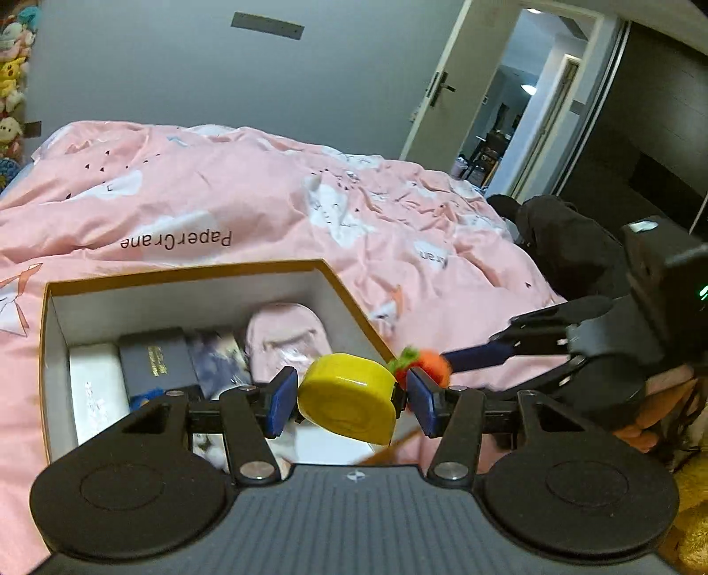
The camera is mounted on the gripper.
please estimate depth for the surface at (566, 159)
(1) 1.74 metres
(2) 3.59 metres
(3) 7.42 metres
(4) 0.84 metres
(1) 1.74 metres
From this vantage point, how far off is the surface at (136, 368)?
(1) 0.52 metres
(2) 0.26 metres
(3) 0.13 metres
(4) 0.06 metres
(2) 0.26 metres
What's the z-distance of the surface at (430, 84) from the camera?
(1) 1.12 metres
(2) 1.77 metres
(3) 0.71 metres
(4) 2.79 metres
(2) 1.77 metres
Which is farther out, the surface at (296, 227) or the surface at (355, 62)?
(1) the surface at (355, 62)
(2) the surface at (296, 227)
(1) the surface at (355, 62)
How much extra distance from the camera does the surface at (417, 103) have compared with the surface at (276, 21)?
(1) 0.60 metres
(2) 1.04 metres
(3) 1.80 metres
(1) 0.60 metres
